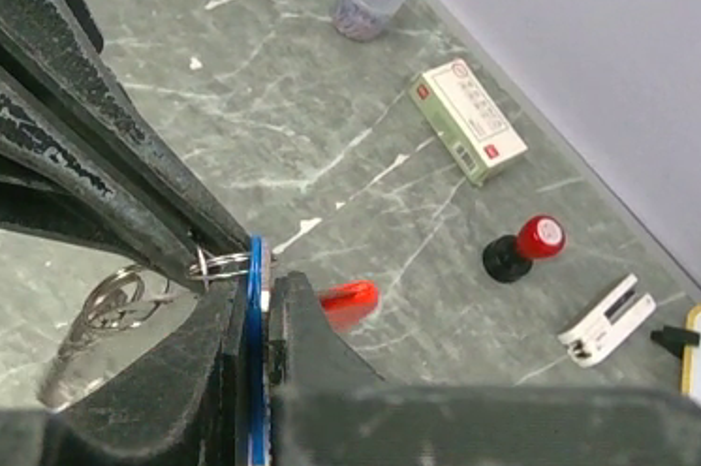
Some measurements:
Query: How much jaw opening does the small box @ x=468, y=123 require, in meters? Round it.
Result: ~0.06 m
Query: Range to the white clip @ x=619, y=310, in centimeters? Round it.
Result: ~66 cm
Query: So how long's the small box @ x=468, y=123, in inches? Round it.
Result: ~4 in
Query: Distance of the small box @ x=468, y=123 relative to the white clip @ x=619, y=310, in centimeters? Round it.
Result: ~22 cm
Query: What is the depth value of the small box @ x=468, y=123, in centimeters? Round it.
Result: ~68 cm
